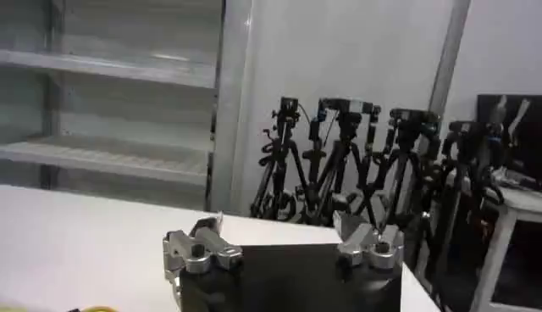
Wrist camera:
What's the range from the camera to the table seen at 85,237? Answer in centimetres. Answer in JSON.
Answer:
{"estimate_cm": 46.3}
What is the distance between the surface at 58,36 and the surface at 450,225, measured point to point? Answer in centimetres. Answer in JSON.
Answer:
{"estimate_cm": 198.9}
Is it the surface at 135,251 or the surface at 58,36 that's closer to the camera? Answer in JSON.
Answer:
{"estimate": "surface at 135,251"}
Let me know the depth of the surface at 284,171. Answer in centimetres. Answer in JSON.
Answer:
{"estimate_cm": 107.2}
Can you measure the table seen at 85,237 to the surface at 284,171? Answer in centimetres. Answer in JSON.
Answer:
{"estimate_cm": 70.9}
Tell me the distance from the viewpoint to the surface at 359,19. Answer in centimetres. Answer in JSON.
Answer:
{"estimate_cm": 146.9}
